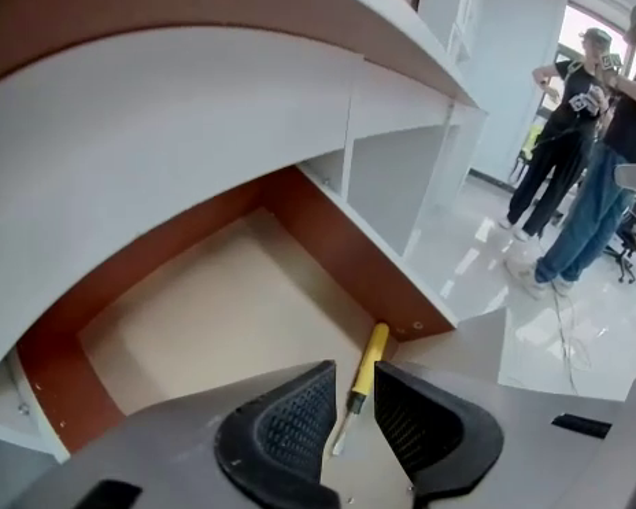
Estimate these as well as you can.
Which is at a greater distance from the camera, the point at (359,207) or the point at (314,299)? The point at (359,207).
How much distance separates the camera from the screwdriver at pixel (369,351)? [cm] 22.3 cm.
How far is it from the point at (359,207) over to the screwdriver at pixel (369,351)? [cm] 68.8 cm.
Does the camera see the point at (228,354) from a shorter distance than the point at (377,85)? No.
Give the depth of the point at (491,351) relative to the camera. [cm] 12.2 cm.
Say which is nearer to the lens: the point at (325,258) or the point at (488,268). The point at (325,258).
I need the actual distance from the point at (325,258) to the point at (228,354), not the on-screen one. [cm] 15.1 cm.
